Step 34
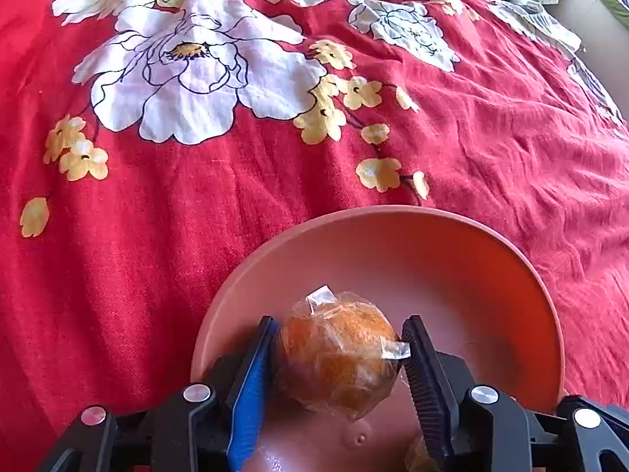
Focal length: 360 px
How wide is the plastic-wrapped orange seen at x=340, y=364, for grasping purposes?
3.8cm.

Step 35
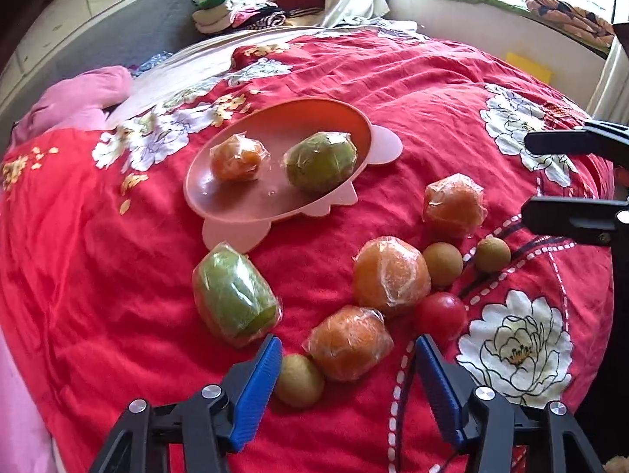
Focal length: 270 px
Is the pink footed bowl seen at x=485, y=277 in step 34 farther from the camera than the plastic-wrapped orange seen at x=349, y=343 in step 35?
Yep.

